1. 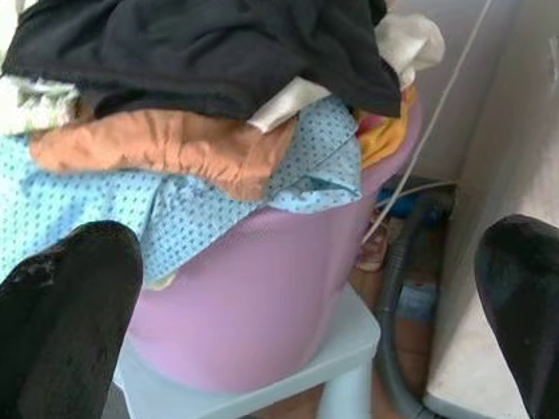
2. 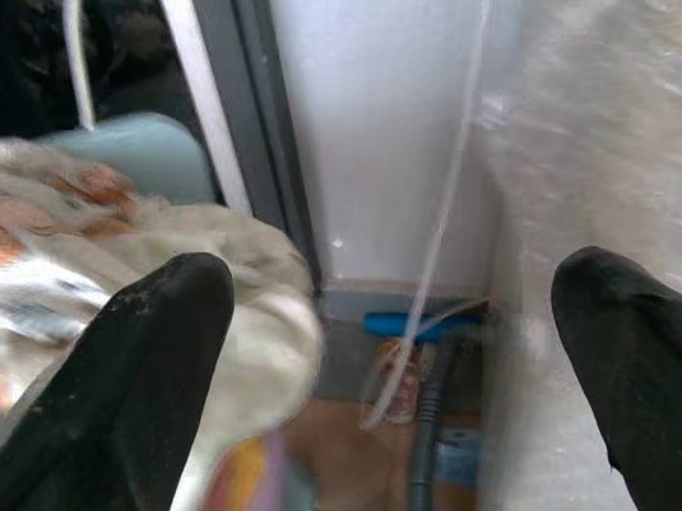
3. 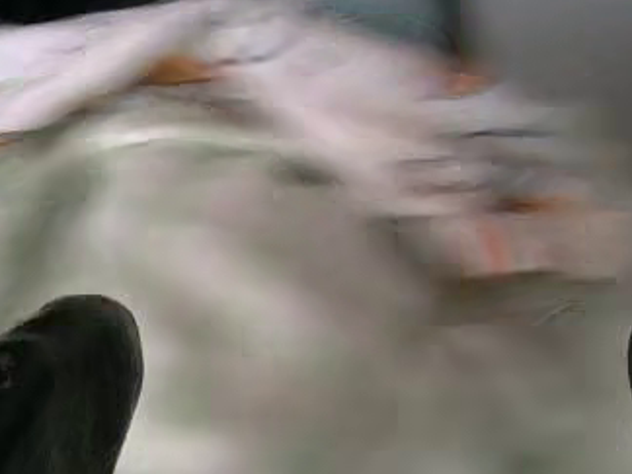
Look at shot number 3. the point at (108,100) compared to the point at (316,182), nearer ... point at (316,182)
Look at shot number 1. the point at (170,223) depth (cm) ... 30.9
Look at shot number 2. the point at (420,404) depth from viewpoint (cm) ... 88.4
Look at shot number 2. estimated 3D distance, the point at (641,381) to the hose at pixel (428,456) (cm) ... 81.4
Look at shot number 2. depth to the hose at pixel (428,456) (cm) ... 82.0
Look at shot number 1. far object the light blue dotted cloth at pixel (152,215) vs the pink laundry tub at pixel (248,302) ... pink laundry tub
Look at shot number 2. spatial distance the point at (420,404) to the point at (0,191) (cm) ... 74.6
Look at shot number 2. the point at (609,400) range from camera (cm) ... 8.1
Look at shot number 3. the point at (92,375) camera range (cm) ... 9.0
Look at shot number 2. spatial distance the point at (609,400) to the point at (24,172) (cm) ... 35.1
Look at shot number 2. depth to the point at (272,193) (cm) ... 87.2
